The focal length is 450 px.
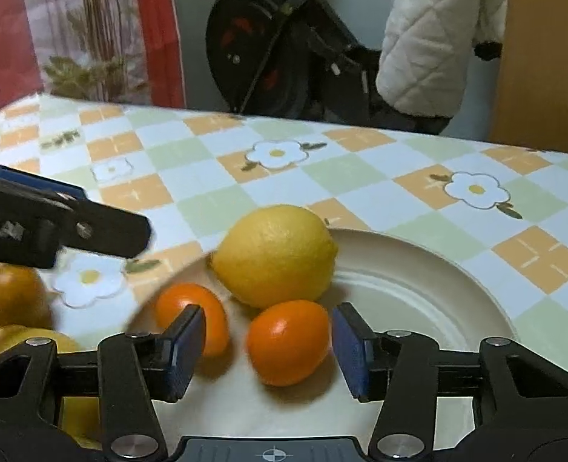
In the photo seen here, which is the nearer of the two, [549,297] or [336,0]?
[549,297]

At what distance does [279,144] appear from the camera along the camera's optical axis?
0.42 m

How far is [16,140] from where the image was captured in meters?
0.47

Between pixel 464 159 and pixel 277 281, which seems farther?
pixel 464 159

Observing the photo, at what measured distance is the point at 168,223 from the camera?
329mm

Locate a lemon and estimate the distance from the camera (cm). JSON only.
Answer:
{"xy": [275, 255], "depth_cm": 22.0}

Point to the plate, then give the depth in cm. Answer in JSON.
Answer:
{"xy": [435, 287], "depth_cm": 23.8}

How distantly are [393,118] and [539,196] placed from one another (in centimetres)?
74.4

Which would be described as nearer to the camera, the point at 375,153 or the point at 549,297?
the point at 549,297

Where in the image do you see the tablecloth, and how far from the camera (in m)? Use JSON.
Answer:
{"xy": [562, 245], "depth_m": 0.282}

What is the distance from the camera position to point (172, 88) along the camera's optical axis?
1154mm

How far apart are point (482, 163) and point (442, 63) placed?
38.0 cm

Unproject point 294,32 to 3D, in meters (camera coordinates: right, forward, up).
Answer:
(0.030, 1.117, 0.523)

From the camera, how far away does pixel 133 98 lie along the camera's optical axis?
1089 mm

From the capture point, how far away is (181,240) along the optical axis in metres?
0.31

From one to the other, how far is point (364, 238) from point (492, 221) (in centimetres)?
11.7

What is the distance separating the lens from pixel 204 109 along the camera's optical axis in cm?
159.0

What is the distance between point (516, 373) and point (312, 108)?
124.6cm

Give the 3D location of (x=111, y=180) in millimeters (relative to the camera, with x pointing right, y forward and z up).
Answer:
(-153, 381, 43)

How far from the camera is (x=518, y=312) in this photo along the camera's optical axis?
9.41 inches
